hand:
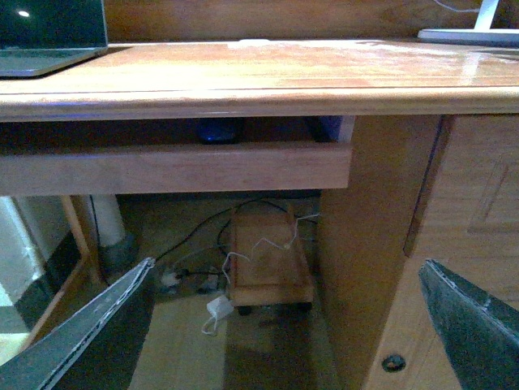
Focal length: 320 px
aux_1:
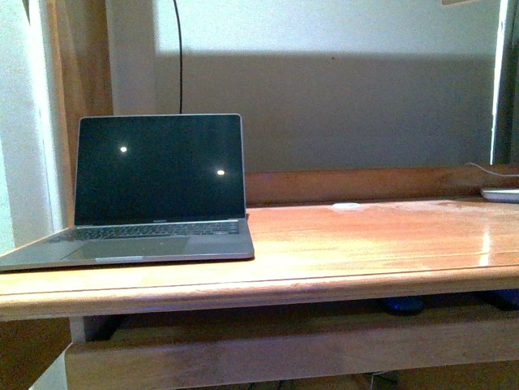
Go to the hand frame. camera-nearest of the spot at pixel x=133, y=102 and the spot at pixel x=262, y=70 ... spot at pixel x=133, y=102
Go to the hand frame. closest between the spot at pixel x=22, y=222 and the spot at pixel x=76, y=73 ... spot at pixel x=76, y=73
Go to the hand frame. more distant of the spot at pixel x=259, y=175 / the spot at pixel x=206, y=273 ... spot at pixel x=206, y=273
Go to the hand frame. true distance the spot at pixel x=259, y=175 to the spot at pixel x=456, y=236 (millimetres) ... 263
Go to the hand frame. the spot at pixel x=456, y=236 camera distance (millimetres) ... 401
